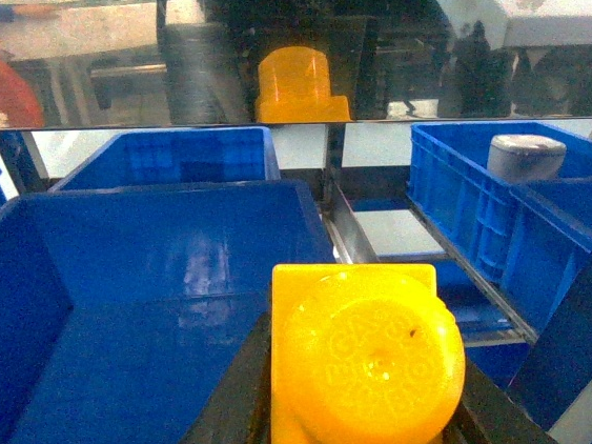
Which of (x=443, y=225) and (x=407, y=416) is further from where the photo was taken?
(x=443, y=225)

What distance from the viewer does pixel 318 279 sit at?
0.261 feet

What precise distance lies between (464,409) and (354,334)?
0.070 ft

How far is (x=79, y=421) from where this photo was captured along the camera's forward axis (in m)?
0.438

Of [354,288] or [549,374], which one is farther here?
[549,374]

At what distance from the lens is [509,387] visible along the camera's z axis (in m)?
0.281

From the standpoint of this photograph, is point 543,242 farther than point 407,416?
Yes

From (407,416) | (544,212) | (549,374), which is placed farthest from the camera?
(544,212)

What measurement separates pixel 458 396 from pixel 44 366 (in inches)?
21.91

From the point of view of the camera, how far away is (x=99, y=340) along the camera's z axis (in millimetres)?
534

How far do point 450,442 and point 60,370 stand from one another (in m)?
0.537

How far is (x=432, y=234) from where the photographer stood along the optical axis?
87.6cm

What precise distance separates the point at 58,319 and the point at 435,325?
0.593m

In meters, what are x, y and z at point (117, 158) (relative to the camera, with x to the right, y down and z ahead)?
(-0.363, -0.130, 0.873)

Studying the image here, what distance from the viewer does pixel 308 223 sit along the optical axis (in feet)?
1.481

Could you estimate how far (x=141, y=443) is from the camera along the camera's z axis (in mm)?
416

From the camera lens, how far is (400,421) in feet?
0.213

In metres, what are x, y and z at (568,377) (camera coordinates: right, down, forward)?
(0.147, 0.084, 0.224)

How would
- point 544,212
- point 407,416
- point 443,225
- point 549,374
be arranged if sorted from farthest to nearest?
1. point 443,225
2. point 544,212
3. point 549,374
4. point 407,416

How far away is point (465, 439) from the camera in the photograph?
67 mm

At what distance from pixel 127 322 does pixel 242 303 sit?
152mm

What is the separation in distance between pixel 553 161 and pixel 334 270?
3.059 feet

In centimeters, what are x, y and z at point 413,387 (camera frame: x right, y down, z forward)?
(1.7, 2.4, 6.0)
